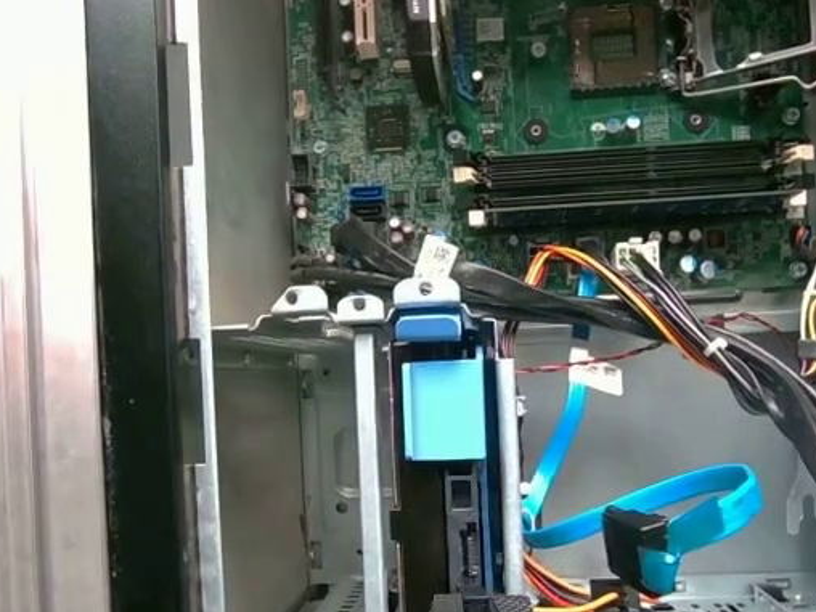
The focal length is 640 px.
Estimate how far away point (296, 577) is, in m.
0.295
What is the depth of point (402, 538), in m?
0.174
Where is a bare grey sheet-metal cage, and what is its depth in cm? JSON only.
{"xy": [346, 468], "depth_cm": 32.7}
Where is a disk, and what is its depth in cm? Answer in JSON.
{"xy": [444, 468], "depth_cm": 17.2}
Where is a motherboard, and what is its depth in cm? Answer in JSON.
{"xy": [633, 82], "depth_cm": 29.9}
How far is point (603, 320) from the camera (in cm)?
25.0
